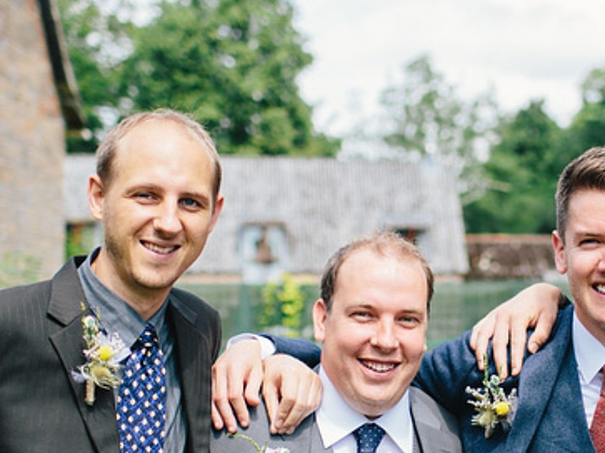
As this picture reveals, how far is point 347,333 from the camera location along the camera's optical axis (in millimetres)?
2402

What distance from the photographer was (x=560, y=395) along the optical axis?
2.42 m

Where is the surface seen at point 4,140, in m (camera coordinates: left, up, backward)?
(3.45, 0.97, -11.94)

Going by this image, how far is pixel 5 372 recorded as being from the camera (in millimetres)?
2155

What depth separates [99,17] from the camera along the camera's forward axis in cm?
4526

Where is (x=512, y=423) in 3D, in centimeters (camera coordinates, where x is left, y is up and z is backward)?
(-56, -53, -240)

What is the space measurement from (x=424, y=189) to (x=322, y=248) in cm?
522

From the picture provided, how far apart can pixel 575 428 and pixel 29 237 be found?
10.9 metres

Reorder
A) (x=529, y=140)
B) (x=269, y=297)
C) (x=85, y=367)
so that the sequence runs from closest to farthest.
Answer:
1. (x=85, y=367)
2. (x=269, y=297)
3. (x=529, y=140)

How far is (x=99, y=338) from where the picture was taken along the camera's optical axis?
2226 mm

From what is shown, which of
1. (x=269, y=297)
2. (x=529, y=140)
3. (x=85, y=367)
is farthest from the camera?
(x=529, y=140)

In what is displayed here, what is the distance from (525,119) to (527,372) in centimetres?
5815

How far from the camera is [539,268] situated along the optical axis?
40.4 m

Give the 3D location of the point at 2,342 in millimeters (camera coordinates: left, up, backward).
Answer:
(643, -260, -2160)

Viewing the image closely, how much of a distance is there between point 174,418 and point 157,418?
3.2 inches

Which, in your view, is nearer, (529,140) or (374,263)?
(374,263)

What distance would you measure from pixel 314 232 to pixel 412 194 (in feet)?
15.1

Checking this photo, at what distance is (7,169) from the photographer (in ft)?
39.3

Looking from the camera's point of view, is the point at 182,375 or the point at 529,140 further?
the point at 529,140

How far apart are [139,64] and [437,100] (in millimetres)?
28602

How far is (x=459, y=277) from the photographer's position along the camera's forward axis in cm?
3537

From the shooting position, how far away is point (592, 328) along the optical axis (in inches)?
96.0

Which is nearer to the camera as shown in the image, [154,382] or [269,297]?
[154,382]
